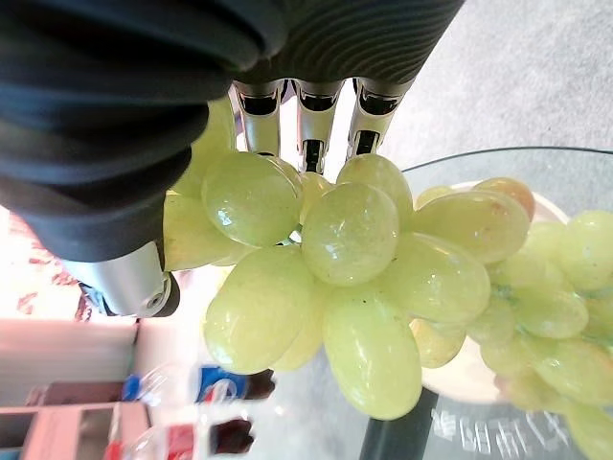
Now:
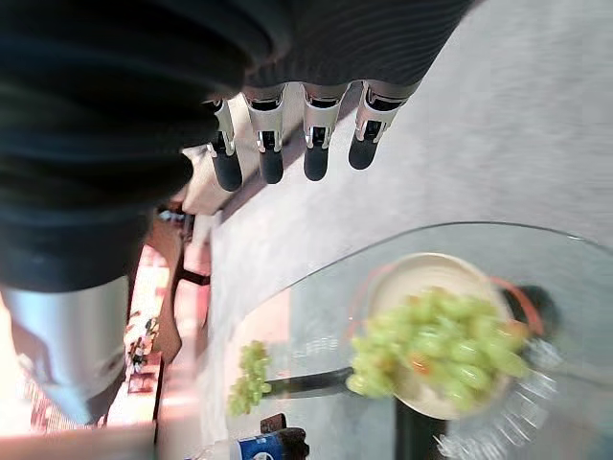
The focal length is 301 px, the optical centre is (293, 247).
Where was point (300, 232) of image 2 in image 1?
hidden
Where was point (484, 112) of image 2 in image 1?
[575, 42]
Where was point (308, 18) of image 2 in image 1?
on the gripper
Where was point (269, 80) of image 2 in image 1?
on the gripper
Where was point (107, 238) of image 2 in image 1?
on the gripper
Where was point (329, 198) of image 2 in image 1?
hidden
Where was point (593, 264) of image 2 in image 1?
out of view
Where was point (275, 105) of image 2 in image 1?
on the gripper
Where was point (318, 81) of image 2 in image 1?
on the gripper
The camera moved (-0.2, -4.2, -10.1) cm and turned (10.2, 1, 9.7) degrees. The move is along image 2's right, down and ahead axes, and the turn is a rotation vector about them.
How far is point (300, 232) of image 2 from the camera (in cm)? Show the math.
Same point in image 1: hidden, so can't triangulate
Depth ≈ 139.1 cm
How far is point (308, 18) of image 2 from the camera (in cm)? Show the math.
Same point in image 1: it moves with the camera, so can't triangulate
Depth ≈ 6.3 cm
